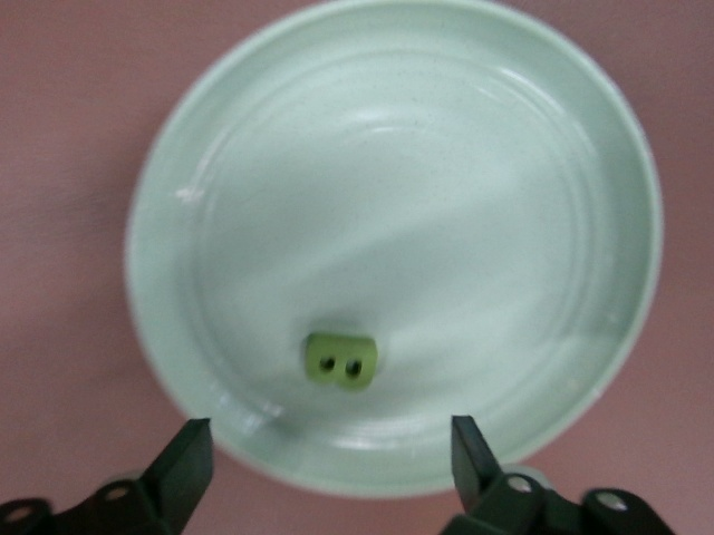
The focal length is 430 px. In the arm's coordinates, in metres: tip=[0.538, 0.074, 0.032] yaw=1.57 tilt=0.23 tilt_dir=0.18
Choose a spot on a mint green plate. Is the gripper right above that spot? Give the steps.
Mint green plate: at (417, 177)
Spot straight below the gripper: (331, 385)
Offset right in the picture ≈ 0.036 m
Offset up in the picture ≈ 0.088 m
Picture right, in the arm's axes = (cos(yaw), sin(yaw)) = (cos(1.57), sin(1.57)) = (0.001, 1.000)
Picture up, in the arm's axes = (-sin(yaw), cos(yaw)) = (-1.000, 0.001)
Move = offset right · picture right + offset up · picture up = 0.036 · (0.001, 1.000) + 0.088 · (-1.000, 0.001) = (-0.088, 0.036) m
New position = tip + move = (0.538, 0.074) + (-0.088, 0.036) = (0.450, 0.110) m
Distance to move = √((-0.088)² + 0.036²) = 0.095 m
Lined up (within 0.02 m)? 0.095 ≥ 0.02, so no
